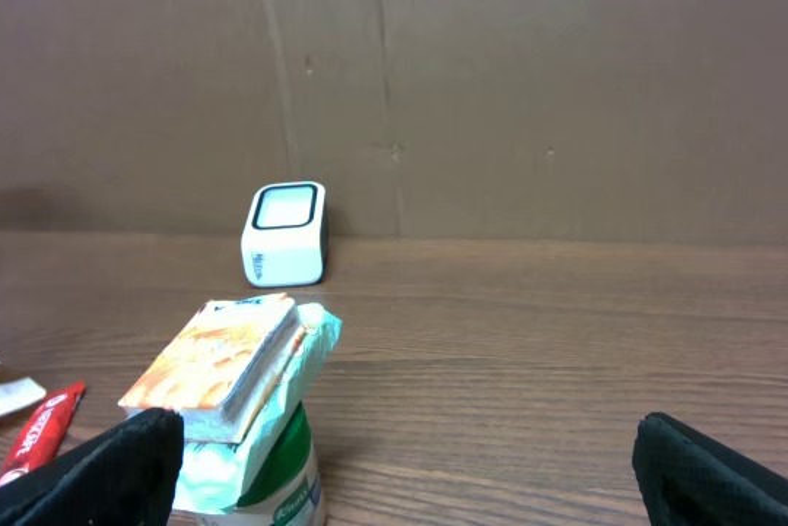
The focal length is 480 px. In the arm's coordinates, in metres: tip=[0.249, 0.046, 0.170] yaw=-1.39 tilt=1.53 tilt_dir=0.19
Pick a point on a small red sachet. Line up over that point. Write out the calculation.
Small red sachet: at (40, 439)
Going straight down, the gripper lands: below the picture
Gap right in the picture ≈ -0.281 m
Gap up in the picture ≈ 0.172 m
Picture right, in the arm's axes = (cos(yaw), sin(yaw)) = (cos(-1.39), sin(-1.39)) = (0.180, -0.984)
Picture up, in the arm's axes = (-sin(yaw), cos(yaw)) = (0.984, 0.180)
Move = gap right * picture right + gap up * picture up = -0.281 * (0.180, -0.984) + 0.172 * (0.984, 0.180) = (0.119, 0.307) m
New position = tip + move = (0.249, 0.046) + (0.119, 0.307) = (0.368, 0.353) m
Distance to move = sqrt(0.119^2 + 0.307^2) = 0.329 m
Already lined up (within 0.02 m)? 0.329 >= 0.02, so no
